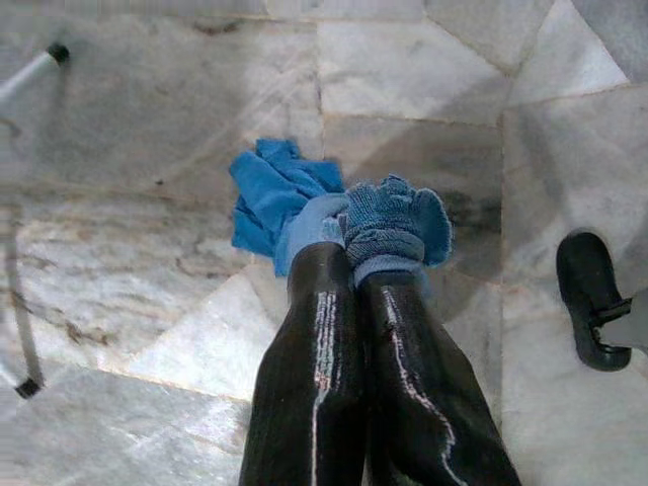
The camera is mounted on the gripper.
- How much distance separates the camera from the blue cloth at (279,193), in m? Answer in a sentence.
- The blue cloth at (279,193) appears at a camera distance of 0.617m.
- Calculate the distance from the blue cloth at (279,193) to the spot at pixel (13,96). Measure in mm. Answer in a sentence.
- The blue cloth at (279,193) and the spot at pixel (13,96) sit about 469mm from each other.
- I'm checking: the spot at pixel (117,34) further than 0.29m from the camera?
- yes
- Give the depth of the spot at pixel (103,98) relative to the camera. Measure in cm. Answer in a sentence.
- Relative to the camera, the spot at pixel (103,98) sits at a depth of 70.2cm.
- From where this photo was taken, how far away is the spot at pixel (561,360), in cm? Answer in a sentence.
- In camera coordinates, the spot at pixel (561,360) has a depth of 60.3cm.
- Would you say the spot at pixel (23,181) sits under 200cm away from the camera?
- yes
